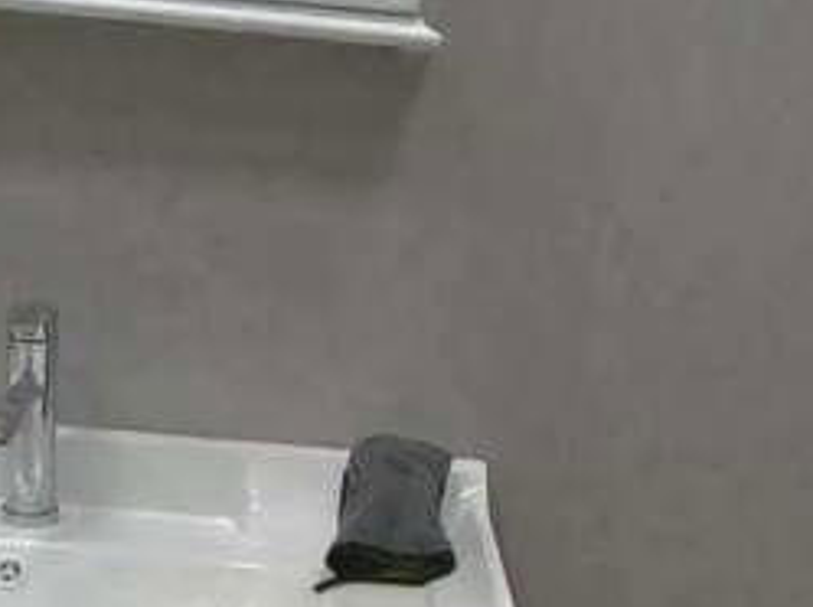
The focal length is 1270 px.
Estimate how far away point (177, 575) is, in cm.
104.3
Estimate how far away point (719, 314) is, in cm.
115.1
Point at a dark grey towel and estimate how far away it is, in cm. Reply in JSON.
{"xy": [390, 536], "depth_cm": 103.2}
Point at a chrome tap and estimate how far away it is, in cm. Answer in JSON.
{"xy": [17, 422], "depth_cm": 99.5}
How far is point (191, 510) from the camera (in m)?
1.141
